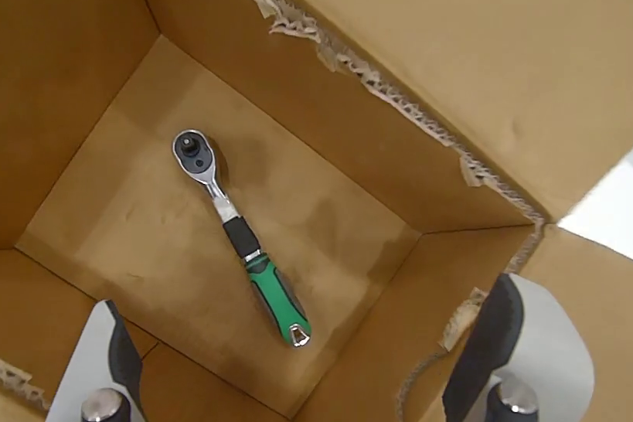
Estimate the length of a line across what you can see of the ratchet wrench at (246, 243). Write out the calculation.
Real size ≈ 20.5 cm
Edge pixels: (182, 131), (304, 345)
Apparent size = √((304 - 182)² + (345 - 131)²) = 246 px
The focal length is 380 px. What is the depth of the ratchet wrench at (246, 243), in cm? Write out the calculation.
Depth = focal length × real size / apparent size = 380 × 20.5 / 246 = 31.7 cm
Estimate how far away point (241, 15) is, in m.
0.20
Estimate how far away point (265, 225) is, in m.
0.33
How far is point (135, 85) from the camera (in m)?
0.31
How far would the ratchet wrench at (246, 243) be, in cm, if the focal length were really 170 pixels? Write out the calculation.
Depth = focal length × real size / apparent size = 170 × 20.5 / 246 = 14.2 cm
